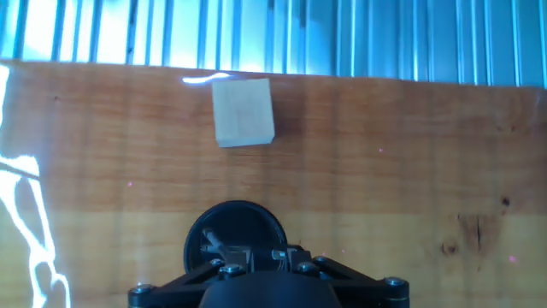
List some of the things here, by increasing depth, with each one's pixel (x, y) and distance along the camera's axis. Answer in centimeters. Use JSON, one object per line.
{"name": "black round object", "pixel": [238, 222], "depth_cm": 34.2}
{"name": "white wooden block", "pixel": [243, 113], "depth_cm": 38.9}

